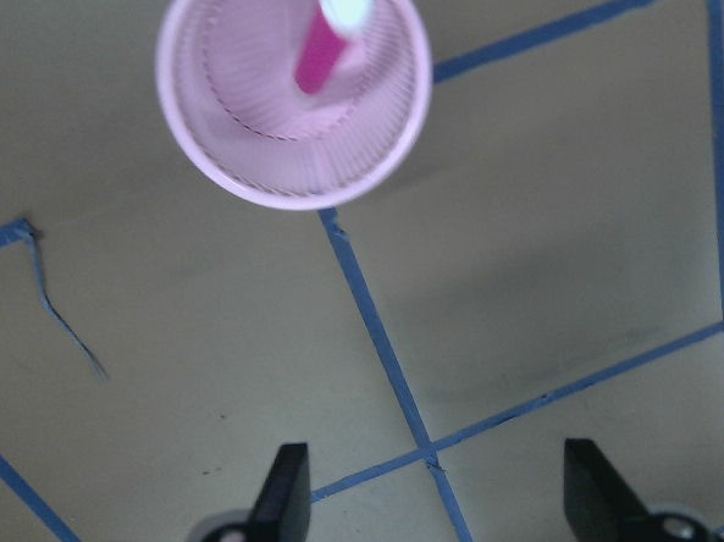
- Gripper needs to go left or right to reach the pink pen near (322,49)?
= left
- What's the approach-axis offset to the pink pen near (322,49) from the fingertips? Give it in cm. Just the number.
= 7.5
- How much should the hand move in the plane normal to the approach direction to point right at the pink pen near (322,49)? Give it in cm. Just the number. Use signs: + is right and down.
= (-3.9, -13.2)
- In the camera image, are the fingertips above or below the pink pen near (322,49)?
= below
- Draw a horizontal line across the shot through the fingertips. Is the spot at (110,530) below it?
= yes
